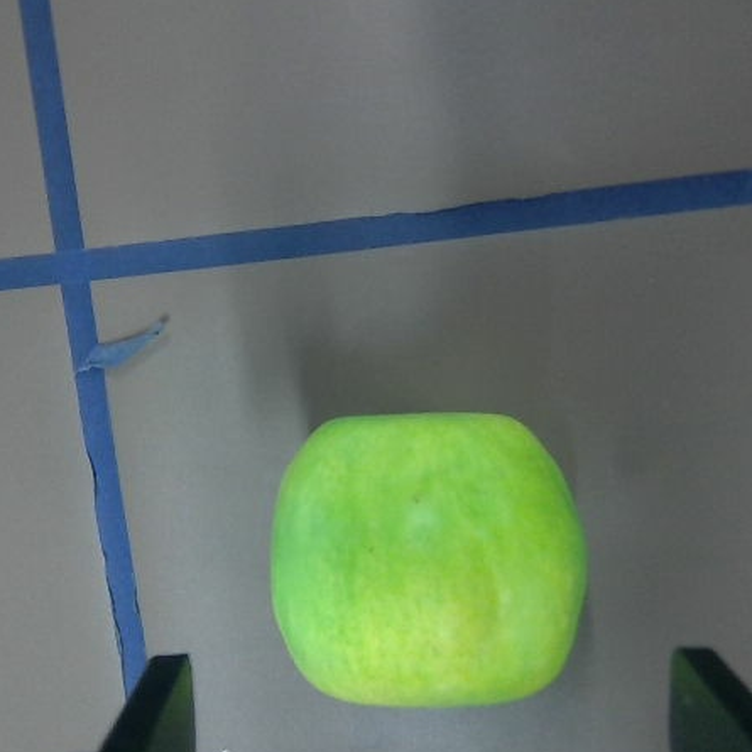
Query: Give me the fingertip distance to the green apple at 426,558.
Result: 2.4 cm
